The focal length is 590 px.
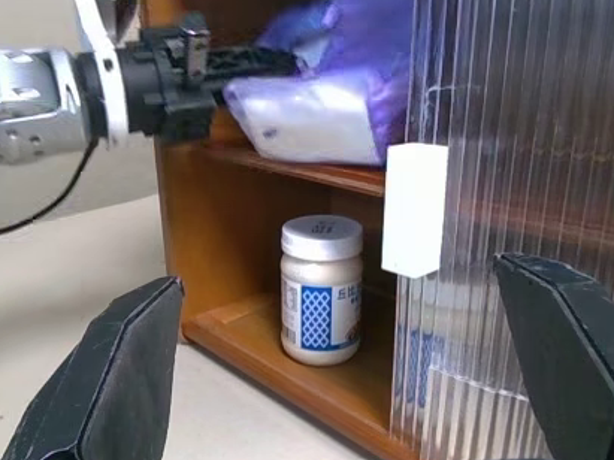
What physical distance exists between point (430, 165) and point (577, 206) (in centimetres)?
5.6

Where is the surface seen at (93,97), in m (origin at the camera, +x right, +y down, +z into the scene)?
(-0.111, -0.069, 0.299)

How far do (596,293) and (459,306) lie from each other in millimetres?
184

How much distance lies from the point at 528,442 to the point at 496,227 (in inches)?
3.72

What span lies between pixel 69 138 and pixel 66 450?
26.5 cm

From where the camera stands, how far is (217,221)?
17.34 inches

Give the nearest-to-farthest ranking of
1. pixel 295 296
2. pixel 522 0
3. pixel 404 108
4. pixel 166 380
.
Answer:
1. pixel 166 380
2. pixel 522 0
3. pixel 404 108
4. pixel 295 296

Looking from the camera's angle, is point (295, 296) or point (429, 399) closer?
point (429, 399)

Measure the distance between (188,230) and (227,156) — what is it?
0.086m

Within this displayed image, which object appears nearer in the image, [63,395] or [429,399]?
[63,395]

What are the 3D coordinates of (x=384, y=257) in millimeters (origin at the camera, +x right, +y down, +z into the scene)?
(34, 12, 260)

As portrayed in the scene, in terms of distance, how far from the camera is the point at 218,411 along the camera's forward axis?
0.385 metres

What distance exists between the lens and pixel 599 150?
218mm

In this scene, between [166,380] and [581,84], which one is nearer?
[166,380]

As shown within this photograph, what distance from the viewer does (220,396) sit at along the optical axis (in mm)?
400

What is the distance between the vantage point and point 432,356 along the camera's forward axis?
283 mm

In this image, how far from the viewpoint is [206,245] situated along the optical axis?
0.439m

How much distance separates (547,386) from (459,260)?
17.4 cm

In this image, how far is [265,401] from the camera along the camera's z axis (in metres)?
0.397

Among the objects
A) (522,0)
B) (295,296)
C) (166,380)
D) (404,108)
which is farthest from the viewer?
(295,296)

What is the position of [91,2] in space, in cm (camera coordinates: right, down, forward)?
(-11.9, -12.7, 32.1)

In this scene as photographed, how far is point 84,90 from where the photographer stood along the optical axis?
29.7 centimetres

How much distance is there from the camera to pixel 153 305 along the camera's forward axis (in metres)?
0.094
